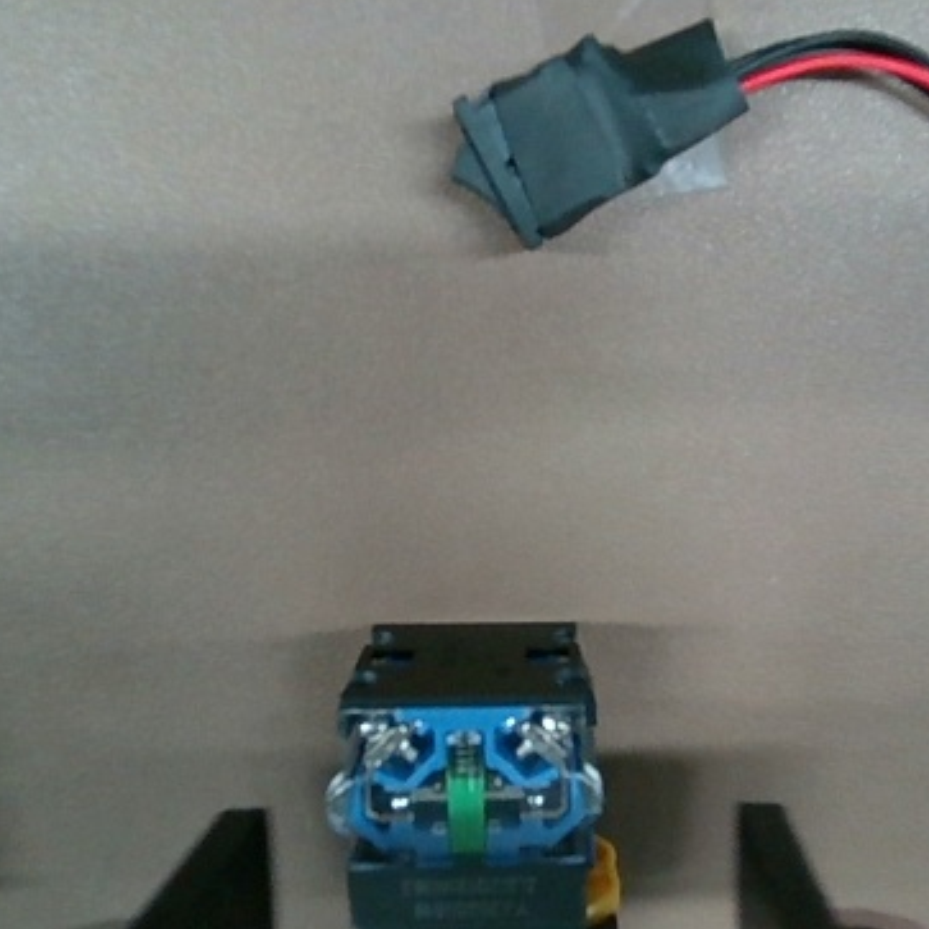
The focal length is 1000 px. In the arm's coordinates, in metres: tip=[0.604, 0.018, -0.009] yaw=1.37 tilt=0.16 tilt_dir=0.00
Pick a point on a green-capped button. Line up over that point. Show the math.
Green-capped button: at (472, 804)
Going straight down, the gripper lands at: (506, 844)
Offset right in the image ≈ -0.003 m
Offset up in the image ≈ 0.024 m
Image right, in the arm's axes = (cos(yaw), sin(yaw)) = (cos(1.37), sin(1.37)) = (0.199, 0.980)
Image up, in the arm's axes = (-sin(yaw), cos(yaw)) = (-0.980, 0.199)
Move = offset right · image right + offset up · image up = -0.003 · (0.199, 0.980) + 0.024 · (-0.980, 0.199) = (-0.024, 0.002) m
Target = tip + move = (0.604, 0.018) + (-0.024, 0.002) = (0.580, 0.020) m
Distance to move = √((-0.024)² + 0.002²) = 0.024 m
Lined up before the move (within 0.02 m)? 0.024 ≥ 0.02, so no
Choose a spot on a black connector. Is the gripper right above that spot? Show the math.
Black connector: at (587, 103)
Going straight down, the gripper lands at: (506, 844)
Offset right in the image ≈ 0.014 m
Offset up in the image ≈ 0.115 m
Image right, in the arm's axes = (cos(yaw), sin(yaw)) = (cos(1.37), sin(1.37)) = (0.199, 0.980)
Image up, in the arm's axes = (-sin(yaw), cos(yaw)) = (-0.980, 0.199)
Move = offset right · image right + offset up · image up = 0.014 · (0.199, 0.980) + 0.115 · (-0.980, 0.199) = (-0.110, 0.037) m
Target = tip + move = (0.604, 0.018) + (-0.110, 0.037) = (0.494, 0.055) m
Distance to move = √((-0.110)² + 0.037²) = 0.116 m
Lined up (within 0.02 m)? 0.116 ≥ 0.02, so no
